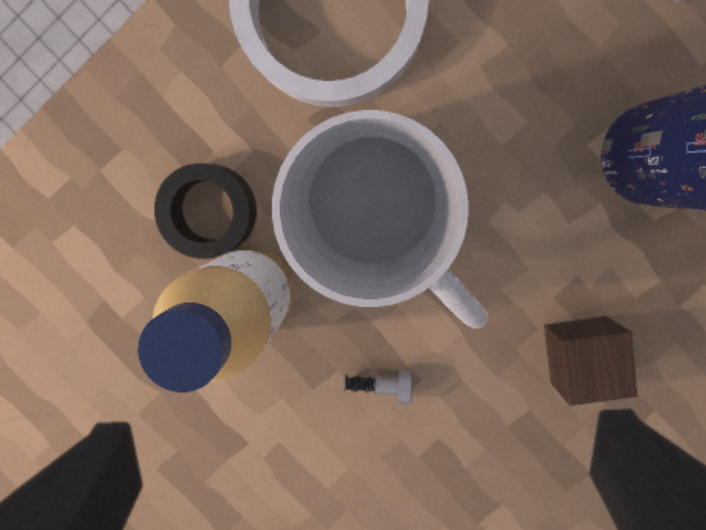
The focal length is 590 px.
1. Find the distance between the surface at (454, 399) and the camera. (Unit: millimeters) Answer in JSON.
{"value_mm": 329}
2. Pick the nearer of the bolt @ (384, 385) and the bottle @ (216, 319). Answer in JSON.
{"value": "bottle"}
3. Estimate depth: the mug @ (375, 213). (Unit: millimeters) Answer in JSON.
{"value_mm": 312}
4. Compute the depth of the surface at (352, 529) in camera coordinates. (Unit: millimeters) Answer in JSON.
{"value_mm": 343}
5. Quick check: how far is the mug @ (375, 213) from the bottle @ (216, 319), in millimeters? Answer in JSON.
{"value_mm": 125}
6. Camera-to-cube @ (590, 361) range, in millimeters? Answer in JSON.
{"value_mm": 288}
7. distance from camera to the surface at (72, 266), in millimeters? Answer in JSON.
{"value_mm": 327}
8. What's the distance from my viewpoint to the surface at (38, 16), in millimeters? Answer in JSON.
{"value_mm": 1018}
